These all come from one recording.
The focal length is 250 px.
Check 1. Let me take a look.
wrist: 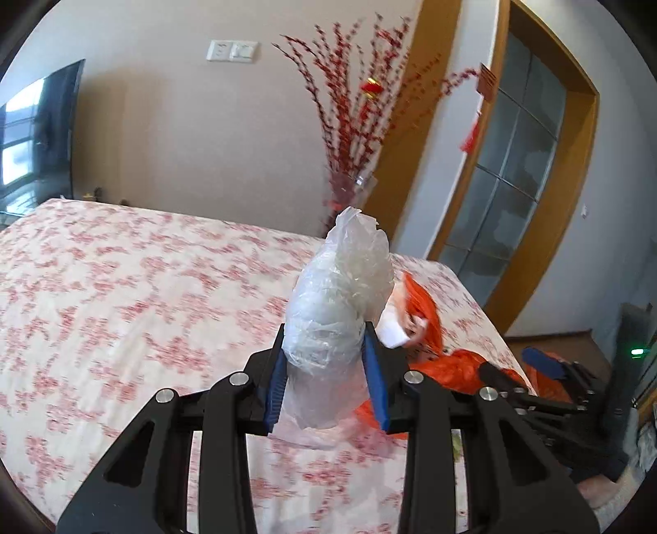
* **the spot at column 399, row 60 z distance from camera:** 0.638 m.
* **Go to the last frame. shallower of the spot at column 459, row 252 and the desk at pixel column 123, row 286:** The desk at pixel column 123, row 286.
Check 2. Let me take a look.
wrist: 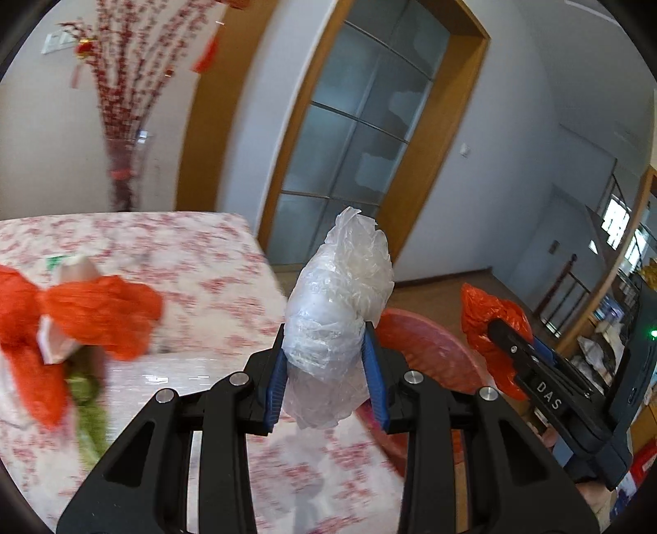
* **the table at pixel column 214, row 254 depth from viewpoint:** 0.380 m.
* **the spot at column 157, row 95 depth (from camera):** 0.362 m.
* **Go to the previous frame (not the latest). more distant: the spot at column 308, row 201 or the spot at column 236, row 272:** The spot at column 308, row 201.
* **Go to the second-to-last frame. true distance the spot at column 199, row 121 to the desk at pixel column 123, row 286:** 0.728 m.
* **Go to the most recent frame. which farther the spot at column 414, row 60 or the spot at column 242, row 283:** The spot at column 414, row 60.
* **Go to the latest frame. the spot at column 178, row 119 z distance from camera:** 0.611 m.
